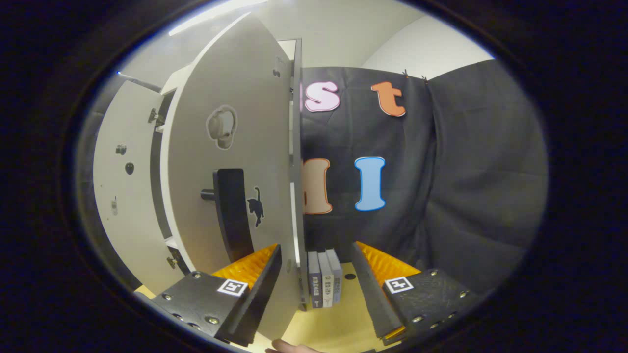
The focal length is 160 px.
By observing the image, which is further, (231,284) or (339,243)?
(339,243)

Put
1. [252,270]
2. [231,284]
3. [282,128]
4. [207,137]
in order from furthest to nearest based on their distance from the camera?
1. [282,128]
2. [207,137]
3. [252,270]
4. [231,284]

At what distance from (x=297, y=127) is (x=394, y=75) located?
0.974 meters

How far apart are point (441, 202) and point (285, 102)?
3.176 ft

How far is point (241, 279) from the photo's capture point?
7.2 centimetres

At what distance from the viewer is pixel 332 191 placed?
811 millimetres

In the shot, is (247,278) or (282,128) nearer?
(247,278)

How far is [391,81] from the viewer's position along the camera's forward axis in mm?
719

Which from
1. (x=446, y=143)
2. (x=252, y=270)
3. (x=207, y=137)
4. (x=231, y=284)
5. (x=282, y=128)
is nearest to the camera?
(x=231, y=284)

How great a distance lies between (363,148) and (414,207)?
1.702ft

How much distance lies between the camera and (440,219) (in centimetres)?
68.2

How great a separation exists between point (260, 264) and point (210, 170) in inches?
3.86

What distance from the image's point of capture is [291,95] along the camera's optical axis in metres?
0.288

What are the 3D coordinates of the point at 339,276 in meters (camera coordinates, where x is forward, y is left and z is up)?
(0.432, -0.083, -0.371)

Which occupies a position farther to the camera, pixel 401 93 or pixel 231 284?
pixel 401 93

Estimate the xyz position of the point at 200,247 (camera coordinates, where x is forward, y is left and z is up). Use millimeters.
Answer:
(92, 93, -63)

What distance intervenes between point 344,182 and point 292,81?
61.6cm

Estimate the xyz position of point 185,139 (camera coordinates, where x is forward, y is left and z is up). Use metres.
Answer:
(0.085, 0.099, 0.035)

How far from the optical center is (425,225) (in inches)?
31.06

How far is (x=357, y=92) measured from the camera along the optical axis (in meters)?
0.739

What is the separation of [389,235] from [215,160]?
3.225ft

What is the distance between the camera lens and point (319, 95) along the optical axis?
29.74 inches

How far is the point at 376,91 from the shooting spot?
0.729 metres
